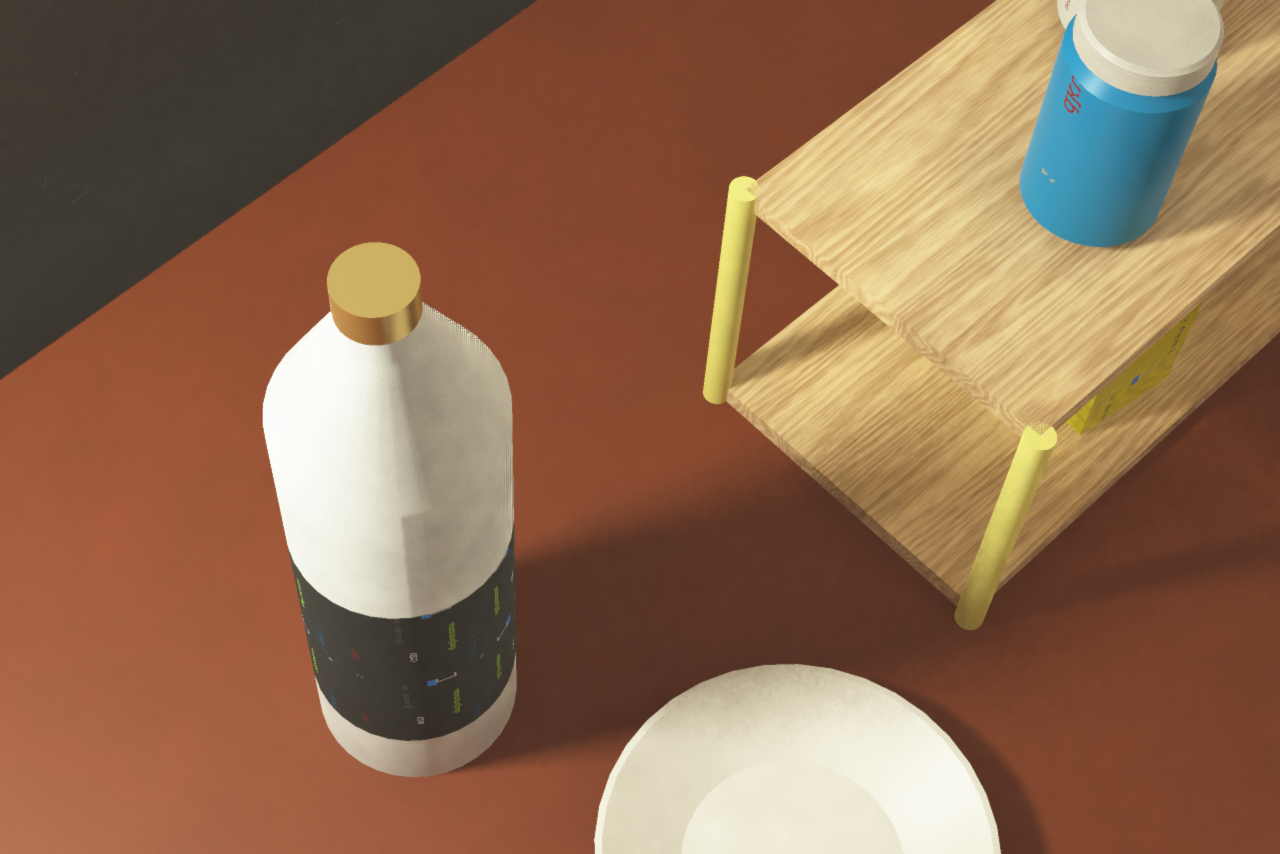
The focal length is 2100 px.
Prompt: Depth reading at the jar located at x=1119, y=116 in centimetres? Roughly is fine. Reply in plain English.
Response: I'd say 81 cm.

Prompt: Depth reading at pixel x=768, y=386 in centimetres? Roughly is fine. Reply in plain English.
Response: I'd say 102 cm.

Prompt: Depth reading at the bottle located at x=399, y=518 in centimetres? Roughly is fine. Reply in plain English.
Response: I'd say 72 cm.

Prompt: Depth reading at pixel x=1143, y=377 in centimetres? Roughly is fine. Reply in plain English.
Response: I'd say 101 cm.

Prompt: Depth reading at pixel x=1115, y=467 in centimetres? Roughly is fine. Reply in plain English.
Response: I'd say 100 cm.

